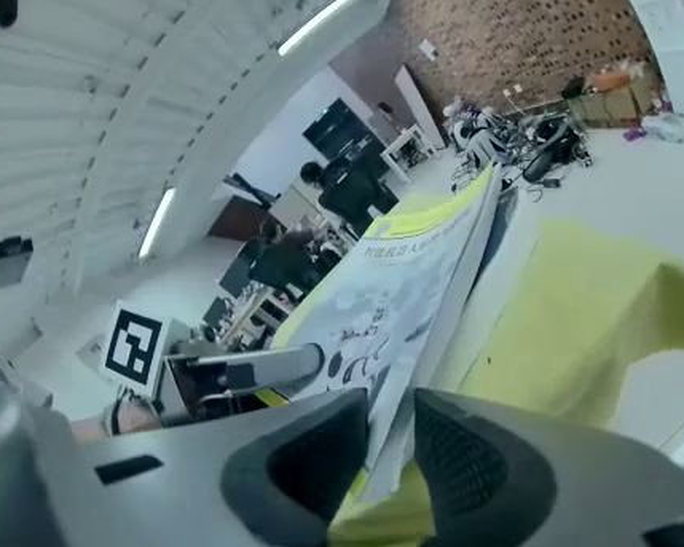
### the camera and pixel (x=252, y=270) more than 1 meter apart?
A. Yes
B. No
A

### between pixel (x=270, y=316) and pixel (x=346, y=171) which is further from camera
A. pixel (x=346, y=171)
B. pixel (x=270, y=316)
B

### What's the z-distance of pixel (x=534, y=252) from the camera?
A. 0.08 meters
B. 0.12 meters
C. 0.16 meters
C

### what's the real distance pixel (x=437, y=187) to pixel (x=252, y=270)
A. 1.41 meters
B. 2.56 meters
B

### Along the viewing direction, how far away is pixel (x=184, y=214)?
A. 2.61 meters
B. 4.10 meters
B

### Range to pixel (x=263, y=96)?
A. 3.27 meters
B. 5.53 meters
A

